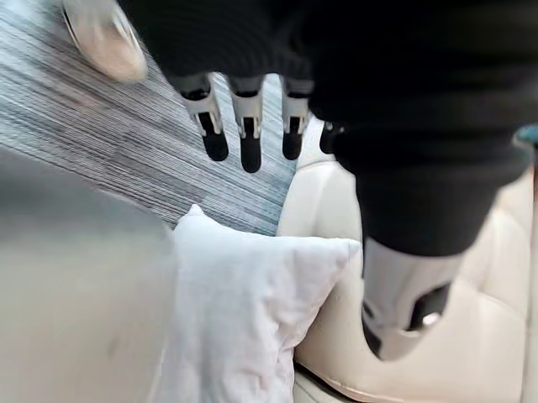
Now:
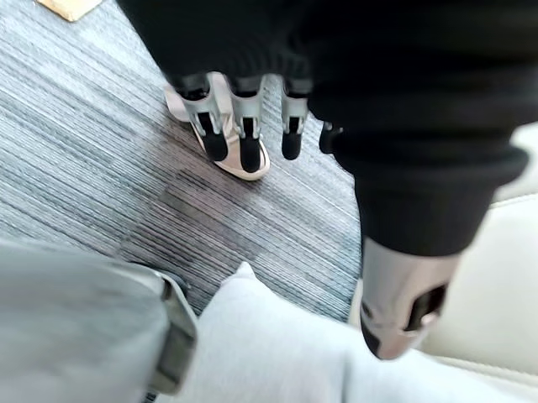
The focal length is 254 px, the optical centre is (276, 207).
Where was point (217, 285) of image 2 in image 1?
[174, 223]
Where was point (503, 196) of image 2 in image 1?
hidden
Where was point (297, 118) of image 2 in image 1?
on the gripper
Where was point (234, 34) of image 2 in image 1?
on the gripper
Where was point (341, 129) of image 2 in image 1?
on the gripper
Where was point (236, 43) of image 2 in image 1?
on the gripper
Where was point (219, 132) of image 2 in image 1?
on the gripper
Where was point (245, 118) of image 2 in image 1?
on the gripper
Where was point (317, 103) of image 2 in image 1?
on the gripper
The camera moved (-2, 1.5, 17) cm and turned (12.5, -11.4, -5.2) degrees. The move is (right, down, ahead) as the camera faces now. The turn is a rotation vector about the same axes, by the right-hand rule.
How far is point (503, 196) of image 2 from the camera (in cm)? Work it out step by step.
Match in image 1: hidden, so can't triangulate
Estimated depth ~ 31.8 cm
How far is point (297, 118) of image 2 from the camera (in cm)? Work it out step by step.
Match in image 1: it moves with the camera, so can't triangulate
Estimated depth ~ 16.0 cm
